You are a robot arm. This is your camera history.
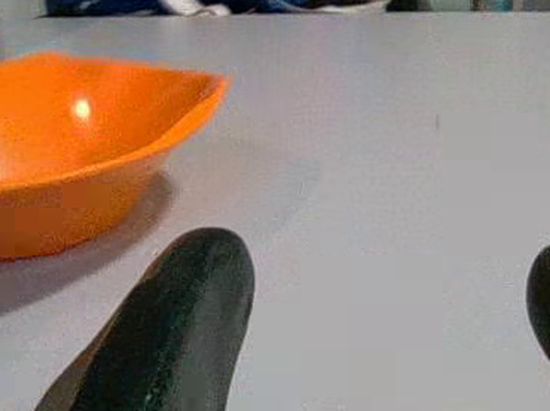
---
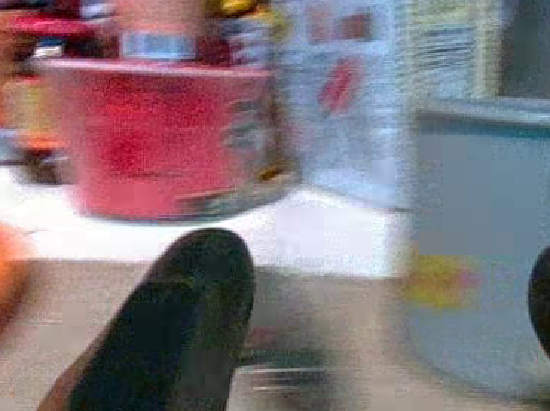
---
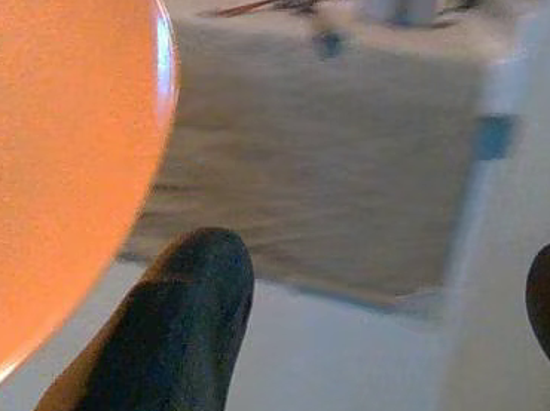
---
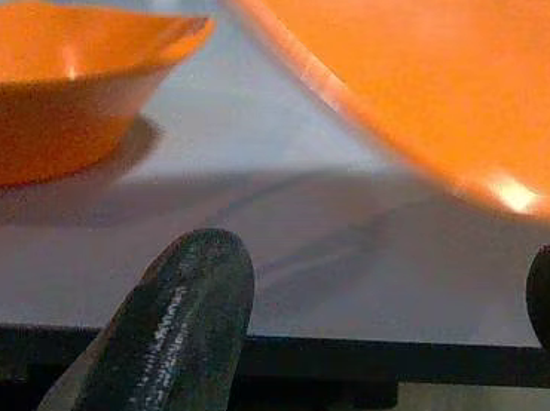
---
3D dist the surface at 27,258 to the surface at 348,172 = 13.4 cm
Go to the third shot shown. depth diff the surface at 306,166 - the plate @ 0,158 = 21.0 cm
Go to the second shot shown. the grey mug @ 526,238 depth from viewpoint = 14.4 cm
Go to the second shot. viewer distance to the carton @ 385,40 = 33.9 cm
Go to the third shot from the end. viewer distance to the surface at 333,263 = 27.2 cm
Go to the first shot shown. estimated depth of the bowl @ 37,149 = 34.3 cm
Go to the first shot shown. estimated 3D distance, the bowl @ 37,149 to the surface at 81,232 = 9.3 cm
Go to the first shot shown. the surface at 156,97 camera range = 33.5 cm
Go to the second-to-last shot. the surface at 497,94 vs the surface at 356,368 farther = The surface at 356,368
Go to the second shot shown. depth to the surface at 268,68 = 43.9 cm
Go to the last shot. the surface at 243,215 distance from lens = 24.5 cm
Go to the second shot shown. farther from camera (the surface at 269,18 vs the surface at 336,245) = The surface at 269,18
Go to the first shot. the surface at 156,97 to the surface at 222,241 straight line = 25.2 cm
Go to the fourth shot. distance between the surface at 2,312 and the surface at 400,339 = 12.2 cm
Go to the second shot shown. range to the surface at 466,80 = 35.2 cm
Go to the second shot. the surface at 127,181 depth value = 32.3 cm
